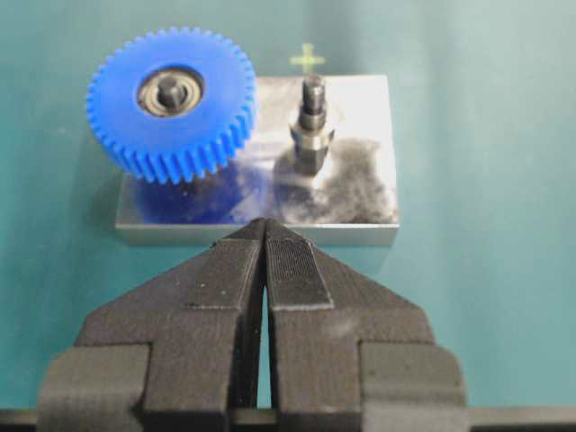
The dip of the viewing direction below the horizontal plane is 63 degrees.
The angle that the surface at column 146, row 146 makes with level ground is 1 degree.
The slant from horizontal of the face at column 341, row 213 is 0 degrees.
